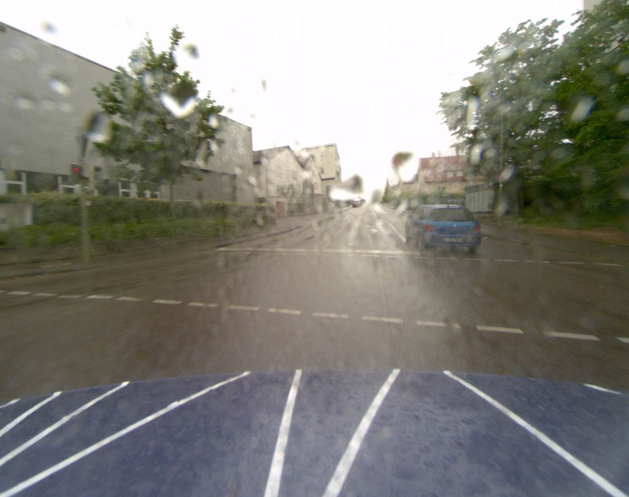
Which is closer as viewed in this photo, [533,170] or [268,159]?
[533,170]

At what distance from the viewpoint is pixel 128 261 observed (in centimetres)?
943

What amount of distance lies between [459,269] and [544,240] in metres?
6.31

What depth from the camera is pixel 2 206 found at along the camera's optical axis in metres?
11.9

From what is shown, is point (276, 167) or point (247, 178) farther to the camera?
point (276, 167)

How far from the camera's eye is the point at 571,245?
10.0 m

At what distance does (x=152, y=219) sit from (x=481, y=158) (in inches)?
698

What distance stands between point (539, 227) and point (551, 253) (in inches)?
170

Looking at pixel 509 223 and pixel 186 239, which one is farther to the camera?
pixel 509 223

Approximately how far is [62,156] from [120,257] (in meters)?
12.6

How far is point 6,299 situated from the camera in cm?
573

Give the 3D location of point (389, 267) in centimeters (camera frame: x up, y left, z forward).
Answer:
(-49, -196, 783)

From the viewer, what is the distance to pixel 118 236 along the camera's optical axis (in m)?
10.7

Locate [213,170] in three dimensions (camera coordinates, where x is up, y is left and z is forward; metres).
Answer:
(7.84, 10.23, 28.04)

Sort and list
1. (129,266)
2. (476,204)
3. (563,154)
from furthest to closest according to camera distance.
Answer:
(476,204) > (563,154) > (129,266)

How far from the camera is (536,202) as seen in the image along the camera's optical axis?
1980 cm

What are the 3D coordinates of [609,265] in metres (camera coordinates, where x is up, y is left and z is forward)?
(-0.39, -7.37, 7.73)

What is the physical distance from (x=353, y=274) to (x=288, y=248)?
469 centimetres

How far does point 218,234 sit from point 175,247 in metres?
2.74

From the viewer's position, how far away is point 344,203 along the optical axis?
77.0 m

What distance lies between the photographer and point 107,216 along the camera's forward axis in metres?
11.3

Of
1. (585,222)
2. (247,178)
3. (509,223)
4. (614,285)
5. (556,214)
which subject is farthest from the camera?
(247,178)

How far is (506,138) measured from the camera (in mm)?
13703
